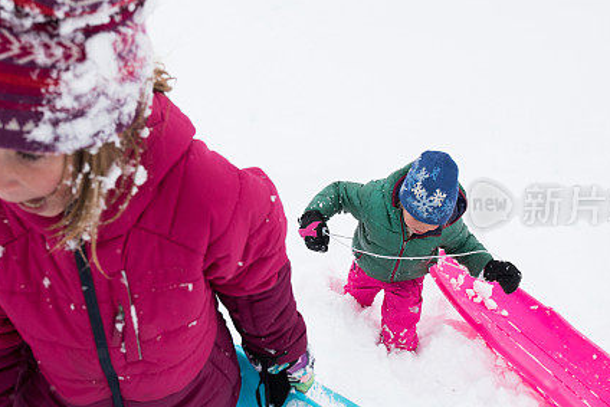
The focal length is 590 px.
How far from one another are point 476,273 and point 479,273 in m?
0.01

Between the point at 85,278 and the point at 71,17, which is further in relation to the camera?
the point at 85,278

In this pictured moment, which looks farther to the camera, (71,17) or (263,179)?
(263,179)

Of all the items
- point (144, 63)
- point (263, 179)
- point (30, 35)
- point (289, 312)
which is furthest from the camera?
point (289, 312)

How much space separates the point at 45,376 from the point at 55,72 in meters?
0.81

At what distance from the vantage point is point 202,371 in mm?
1436

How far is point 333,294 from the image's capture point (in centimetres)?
292

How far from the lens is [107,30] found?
795 mm

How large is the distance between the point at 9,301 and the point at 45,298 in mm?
73

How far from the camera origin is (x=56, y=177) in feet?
2.96

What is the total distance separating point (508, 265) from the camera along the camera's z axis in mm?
2529

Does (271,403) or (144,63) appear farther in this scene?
(271,403)

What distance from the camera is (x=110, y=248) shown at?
3.47ft

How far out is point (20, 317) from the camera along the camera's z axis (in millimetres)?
1097

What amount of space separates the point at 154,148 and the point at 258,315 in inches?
23.3

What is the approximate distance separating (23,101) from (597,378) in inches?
105

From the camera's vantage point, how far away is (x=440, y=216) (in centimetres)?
232

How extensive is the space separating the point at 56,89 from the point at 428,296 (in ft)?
8.70

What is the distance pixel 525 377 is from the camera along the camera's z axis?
261cm

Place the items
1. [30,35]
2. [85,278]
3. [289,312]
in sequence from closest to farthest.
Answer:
[30,35], [85,278], [289,312]

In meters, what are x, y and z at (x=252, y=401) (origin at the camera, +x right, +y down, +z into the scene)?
(-0.17, 0.62, 1.83)

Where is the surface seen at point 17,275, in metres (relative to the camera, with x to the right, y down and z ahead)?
(-0.54, 0.14, 1.05)

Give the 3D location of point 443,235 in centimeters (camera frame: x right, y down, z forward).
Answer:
(56, 13, 257)
